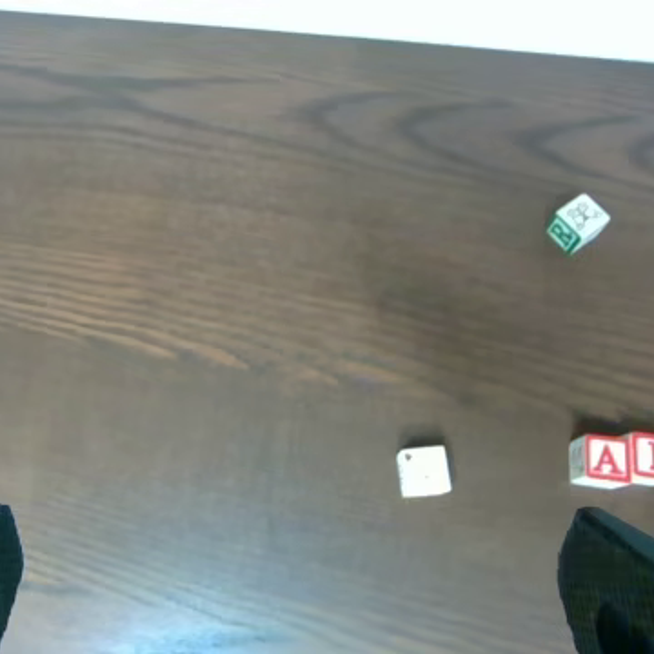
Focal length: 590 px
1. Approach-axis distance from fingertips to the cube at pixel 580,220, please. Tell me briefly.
Roughly 377 mm ahead of the tips.
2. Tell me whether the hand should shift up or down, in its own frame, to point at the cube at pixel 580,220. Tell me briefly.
Go down.
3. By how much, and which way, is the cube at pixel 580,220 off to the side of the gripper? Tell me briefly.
Something like 230 mm right.
